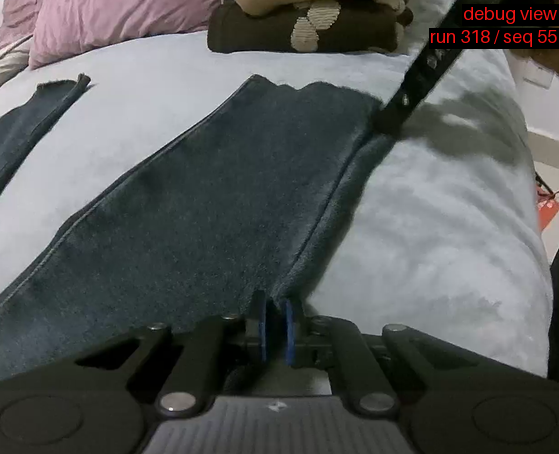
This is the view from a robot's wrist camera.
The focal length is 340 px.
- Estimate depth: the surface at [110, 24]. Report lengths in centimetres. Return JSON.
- {"result_cm": 53}
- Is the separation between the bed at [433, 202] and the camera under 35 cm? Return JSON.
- {"result": true}
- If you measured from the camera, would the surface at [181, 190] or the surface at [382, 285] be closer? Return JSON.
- {"result": "surface at [382, 285]"}
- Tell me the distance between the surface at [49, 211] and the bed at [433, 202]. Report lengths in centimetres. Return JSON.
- {"result_cm": 30}
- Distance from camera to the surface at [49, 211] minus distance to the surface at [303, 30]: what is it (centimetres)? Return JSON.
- {"result_cm": -12}
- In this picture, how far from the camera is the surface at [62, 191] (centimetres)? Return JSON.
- {"result_cm": 26}
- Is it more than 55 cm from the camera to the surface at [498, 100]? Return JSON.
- {"result": false}
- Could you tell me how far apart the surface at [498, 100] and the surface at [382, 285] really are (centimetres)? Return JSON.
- {"result_cm": 25}
